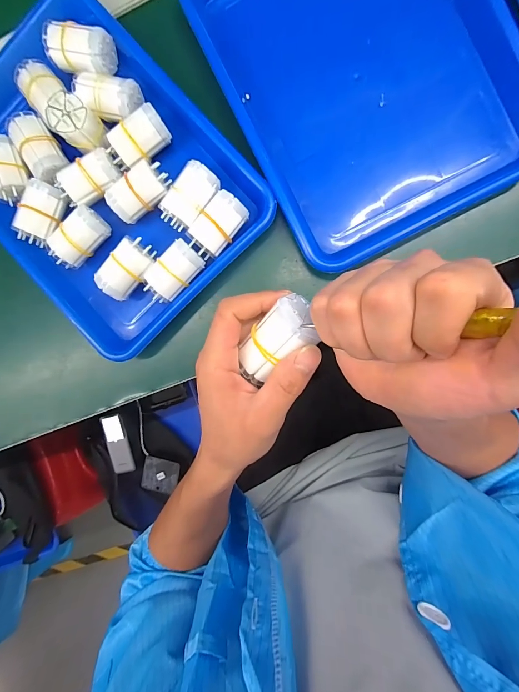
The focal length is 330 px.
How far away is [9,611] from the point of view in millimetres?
1034

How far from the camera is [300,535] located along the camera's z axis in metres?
0.33

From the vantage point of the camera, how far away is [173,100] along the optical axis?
1.092 ft

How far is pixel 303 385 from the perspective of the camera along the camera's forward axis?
0.688 feet

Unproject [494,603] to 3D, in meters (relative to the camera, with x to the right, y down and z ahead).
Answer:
(0.155, 0.170, 0.218)

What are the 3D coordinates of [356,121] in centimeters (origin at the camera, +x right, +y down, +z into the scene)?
(9.9, -22.9, 33.6)

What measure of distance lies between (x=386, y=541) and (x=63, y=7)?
611 millimetres

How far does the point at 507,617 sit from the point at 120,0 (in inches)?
24.59

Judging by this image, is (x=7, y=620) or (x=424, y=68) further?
(x=7, y=620)

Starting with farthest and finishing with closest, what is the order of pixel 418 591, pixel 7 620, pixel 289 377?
pixel 7 620 → pixel 418 591 → pixel 289 377

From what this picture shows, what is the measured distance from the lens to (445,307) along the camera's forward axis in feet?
0.42

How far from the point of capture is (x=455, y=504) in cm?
26.8

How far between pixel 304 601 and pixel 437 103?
464 mm

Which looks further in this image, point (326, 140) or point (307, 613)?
point (326, 140)

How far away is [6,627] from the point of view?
103.2cm

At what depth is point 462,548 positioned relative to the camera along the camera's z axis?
0.818 feet

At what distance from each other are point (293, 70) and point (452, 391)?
364 mm

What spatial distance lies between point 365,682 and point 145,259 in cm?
37.1

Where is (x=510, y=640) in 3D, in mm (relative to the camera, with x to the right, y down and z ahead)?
(150, 177, 198)

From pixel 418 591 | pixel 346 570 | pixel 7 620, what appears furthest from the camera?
pixel 7 620

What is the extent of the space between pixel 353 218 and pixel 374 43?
0.552ft

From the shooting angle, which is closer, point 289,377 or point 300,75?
point 289,377

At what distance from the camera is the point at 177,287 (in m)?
0.34
